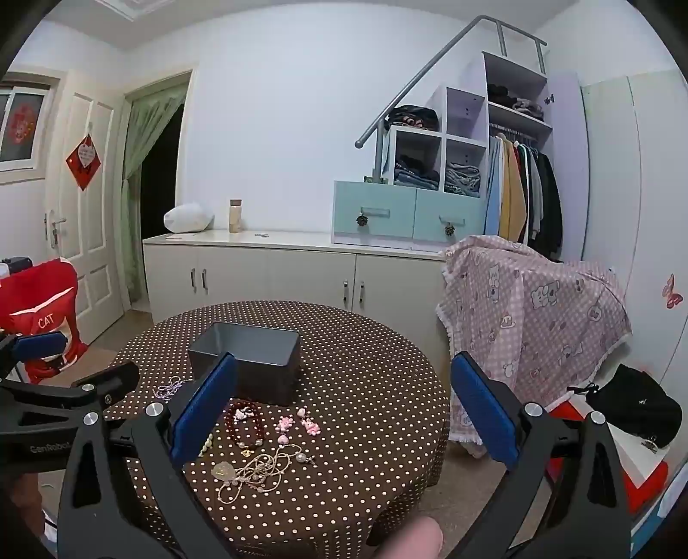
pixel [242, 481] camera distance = 19.0 centimetres.
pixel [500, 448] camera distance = 6.2 centimetres.
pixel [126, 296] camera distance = 183.3 centimetres.
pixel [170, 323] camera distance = 48.0 centimetres.
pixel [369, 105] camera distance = 133.0 centimetres.
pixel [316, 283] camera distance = 115.8 centimetres.
